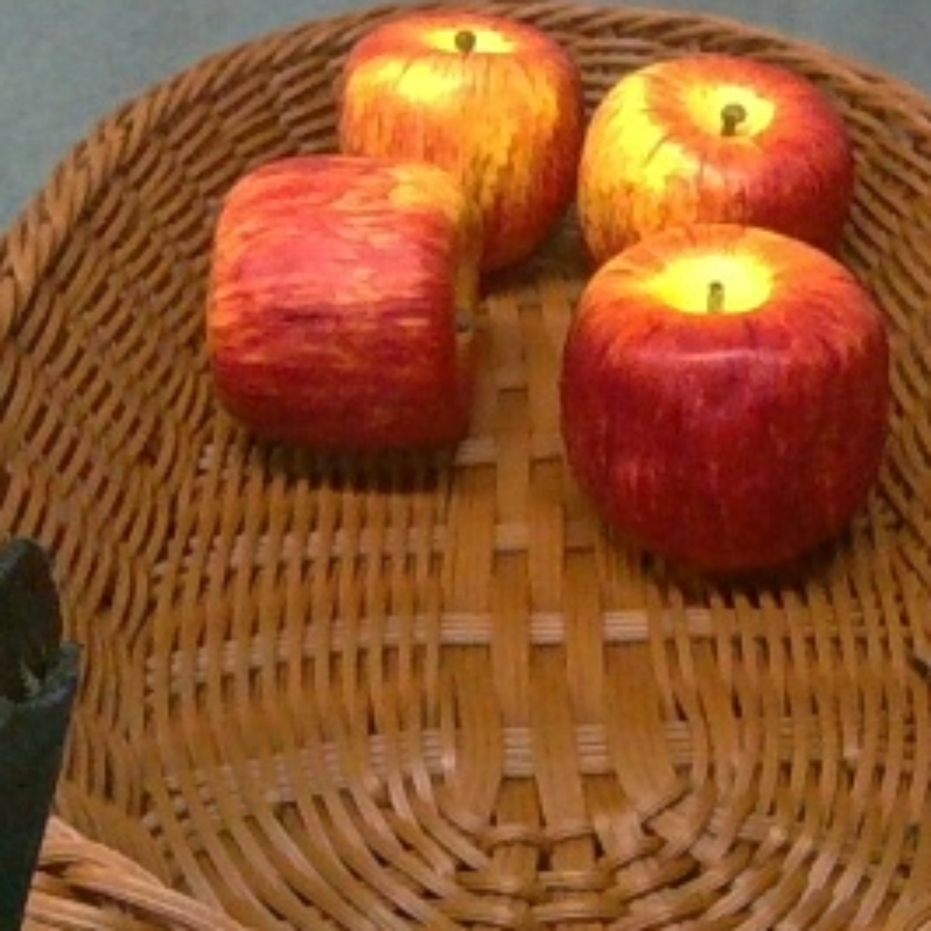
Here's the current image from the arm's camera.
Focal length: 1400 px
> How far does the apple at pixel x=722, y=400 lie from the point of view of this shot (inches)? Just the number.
10.2
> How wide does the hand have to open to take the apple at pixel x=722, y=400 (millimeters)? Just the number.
65
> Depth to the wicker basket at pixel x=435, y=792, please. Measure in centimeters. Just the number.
25.0
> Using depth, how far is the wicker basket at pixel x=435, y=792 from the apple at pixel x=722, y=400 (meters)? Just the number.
0.088
